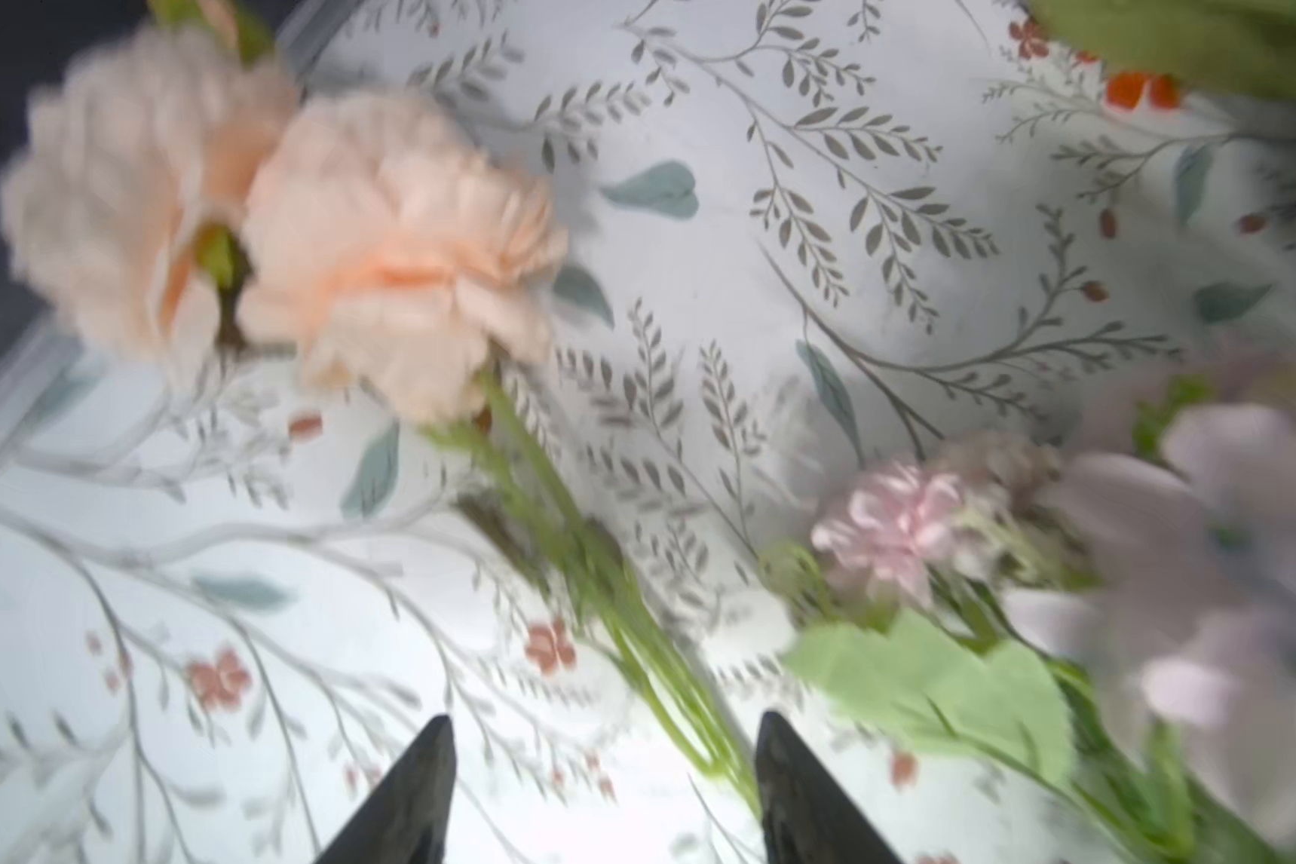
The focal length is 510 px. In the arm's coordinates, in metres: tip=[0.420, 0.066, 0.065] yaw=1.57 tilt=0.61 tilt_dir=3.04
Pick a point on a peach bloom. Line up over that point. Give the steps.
Peach bloom: at (394, 251)
Going straight down, the gripper lands at: (584, 671)
Offset right in the image ≈ -0.042 m
Offset up in the image ≈ 0.092 m
Image right, in the arm's axes = (cos(yaw), sin(yaw)) = (cos(1.57), sin(1.57)) = (0.001, 1.000)
Image up, in the arm's axes = (-sin(yaw), cos(yaw)) = (-1.000, 0.001)
Move = offset right * image right + offset up * image up = -0.042 * (0.001, 1.000) + 0.092 * (-1.000, 0.001) = (-0.092, -0.042) m
New position = tip + move = (0.420, 0.066) + (-0.092, -0.042) = (0.328, 0.024) m
Distance to move = sqrt((-0.092)^2 + (-0.042)^2) = 0.101 m
Lined up before the move (within 0.02 m)? 0.101 >= 0.02, so no
